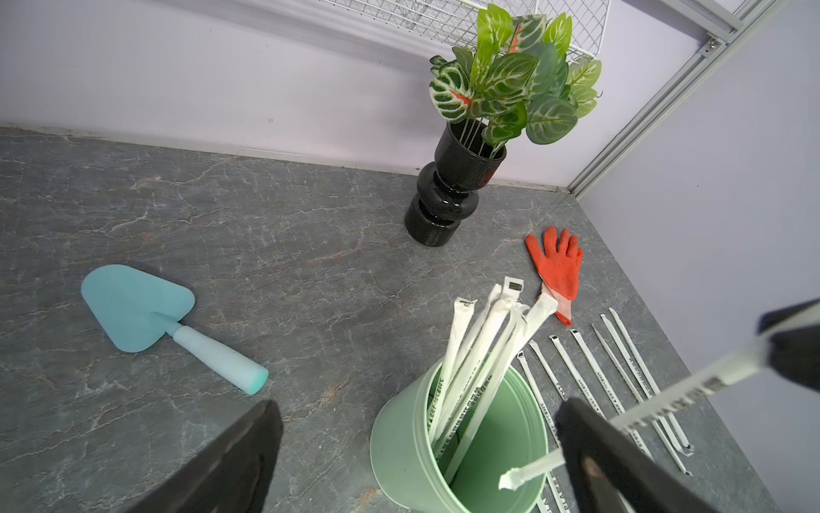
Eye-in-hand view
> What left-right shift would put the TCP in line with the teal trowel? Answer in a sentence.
The sideways correction needed to align the end effector with the teal trowel is 0.289 meters left.
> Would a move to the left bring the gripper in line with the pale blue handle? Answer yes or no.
Yes
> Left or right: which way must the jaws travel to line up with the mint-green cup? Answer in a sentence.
To bring the tool in line with the mint-green cup, nudge it right.
